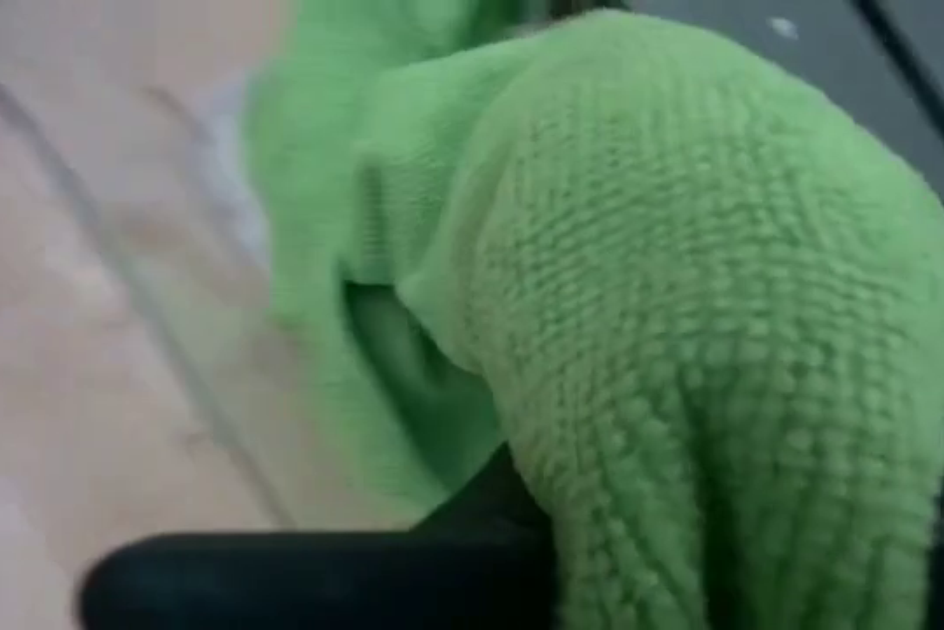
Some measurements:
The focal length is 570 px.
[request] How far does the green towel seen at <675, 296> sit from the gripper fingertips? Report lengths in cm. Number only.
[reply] 5.2
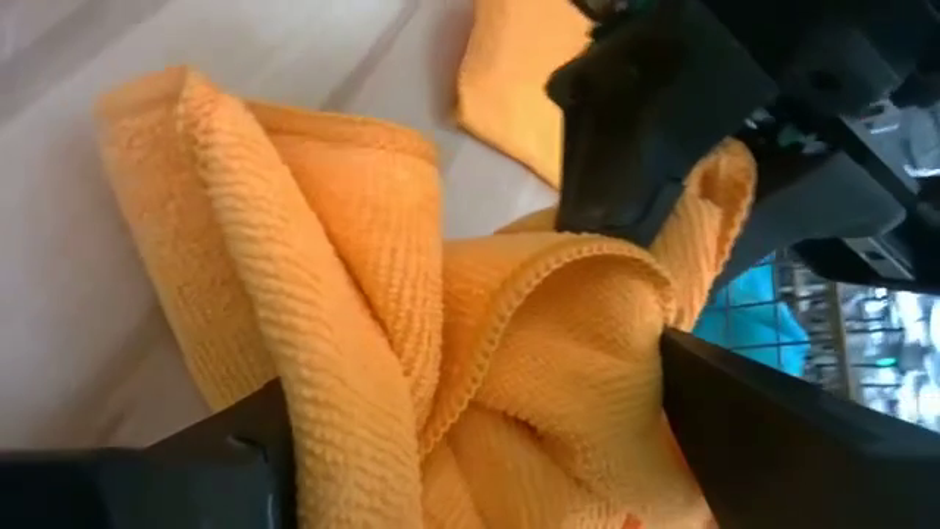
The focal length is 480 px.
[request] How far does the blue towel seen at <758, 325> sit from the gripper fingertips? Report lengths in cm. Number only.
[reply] 26.5
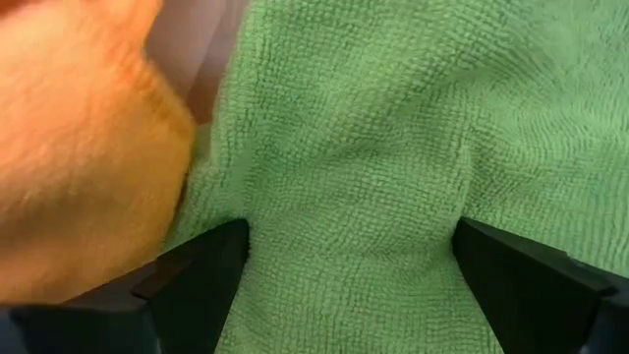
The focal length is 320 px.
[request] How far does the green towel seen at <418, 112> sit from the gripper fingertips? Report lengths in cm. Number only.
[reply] 4.7
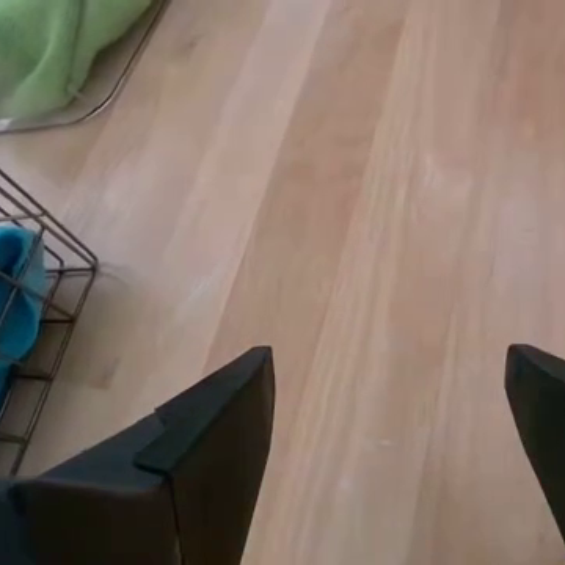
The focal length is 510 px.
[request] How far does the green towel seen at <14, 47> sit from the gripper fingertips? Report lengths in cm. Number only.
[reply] 34.5
